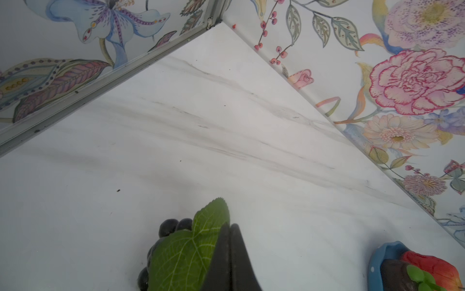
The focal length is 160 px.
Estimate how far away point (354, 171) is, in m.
0.390
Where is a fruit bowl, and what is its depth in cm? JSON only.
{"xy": [391, 250], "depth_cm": 30.3}
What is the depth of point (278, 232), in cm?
24.4
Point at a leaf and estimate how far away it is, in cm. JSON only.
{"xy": [346, 33], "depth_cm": 33.5}
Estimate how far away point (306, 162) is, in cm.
32.9
